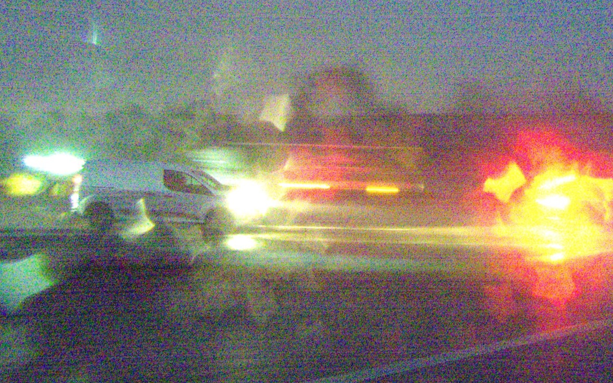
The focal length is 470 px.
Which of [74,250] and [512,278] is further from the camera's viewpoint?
[74,250]

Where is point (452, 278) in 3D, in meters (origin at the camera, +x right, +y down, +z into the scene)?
(2.22, 1.27, 6.93)

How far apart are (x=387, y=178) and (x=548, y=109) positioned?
3601 centimetres

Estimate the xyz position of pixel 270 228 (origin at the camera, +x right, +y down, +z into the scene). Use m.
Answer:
(-0.94, 0.96, 13.11)

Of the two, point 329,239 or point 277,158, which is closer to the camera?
point 329,239

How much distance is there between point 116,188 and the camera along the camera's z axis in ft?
42.6

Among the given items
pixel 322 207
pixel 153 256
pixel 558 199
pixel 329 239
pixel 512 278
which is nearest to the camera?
pixel 512 278

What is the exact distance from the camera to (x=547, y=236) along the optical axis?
12.2 meters

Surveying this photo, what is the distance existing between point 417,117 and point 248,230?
191 feet

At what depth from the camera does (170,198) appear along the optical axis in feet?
42.5

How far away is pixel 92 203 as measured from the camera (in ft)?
42.6

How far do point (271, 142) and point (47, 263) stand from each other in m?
29.3

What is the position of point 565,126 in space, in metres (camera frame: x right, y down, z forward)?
(34.25, -8.37, 58.43)

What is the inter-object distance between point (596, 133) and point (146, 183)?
62.1 metres

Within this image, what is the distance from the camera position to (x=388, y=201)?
2388 centimetres

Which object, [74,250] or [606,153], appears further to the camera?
[606,153]

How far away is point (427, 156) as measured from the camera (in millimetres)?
35583

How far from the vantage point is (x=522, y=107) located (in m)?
59.8

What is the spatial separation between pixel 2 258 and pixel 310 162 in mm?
29061

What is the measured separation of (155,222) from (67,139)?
10.2 ft

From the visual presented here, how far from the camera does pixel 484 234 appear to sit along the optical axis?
1217 cm

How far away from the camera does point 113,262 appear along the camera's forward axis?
7258 mm

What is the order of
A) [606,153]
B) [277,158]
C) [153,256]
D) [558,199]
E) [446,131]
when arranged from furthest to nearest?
[446,131]
[606,153]
[277,158]
[558,199]
[153,256]
